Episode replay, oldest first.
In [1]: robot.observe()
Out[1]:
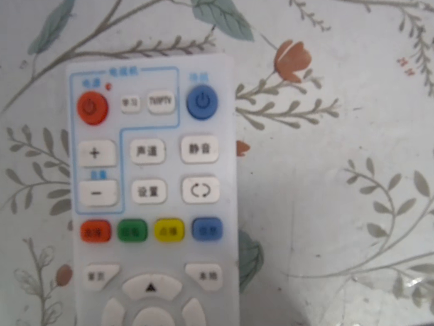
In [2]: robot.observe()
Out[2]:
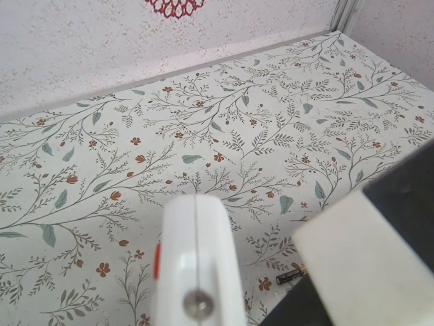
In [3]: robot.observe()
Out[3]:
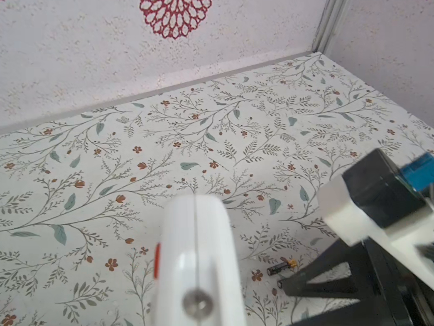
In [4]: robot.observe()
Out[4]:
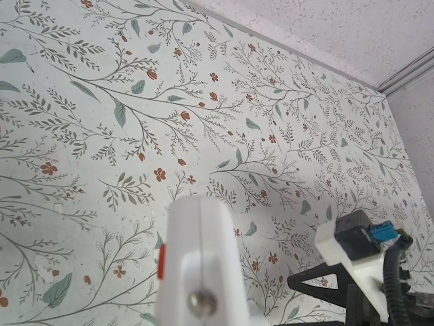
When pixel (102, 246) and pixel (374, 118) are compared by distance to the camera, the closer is pixel (102, 246).
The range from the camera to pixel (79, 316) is 24.3 centimeters.
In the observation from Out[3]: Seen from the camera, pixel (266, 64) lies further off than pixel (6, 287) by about 46.0 centimeters.
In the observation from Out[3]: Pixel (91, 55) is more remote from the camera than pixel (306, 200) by 8.7 centimeters.
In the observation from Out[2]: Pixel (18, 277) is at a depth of 30.6 centimeters.
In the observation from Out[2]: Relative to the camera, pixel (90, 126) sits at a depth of 48.0 centimeters.
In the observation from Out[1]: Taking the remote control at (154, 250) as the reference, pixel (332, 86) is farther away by 2.2 centimeters.
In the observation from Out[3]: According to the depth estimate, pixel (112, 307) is 31.9 centimeters from the camera.
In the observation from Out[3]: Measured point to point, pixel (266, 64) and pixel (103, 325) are 68.3 centimeters apart.
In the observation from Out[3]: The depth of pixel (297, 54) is 85.7 centimeters.
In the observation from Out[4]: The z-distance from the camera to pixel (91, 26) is 39.7 centimeters.
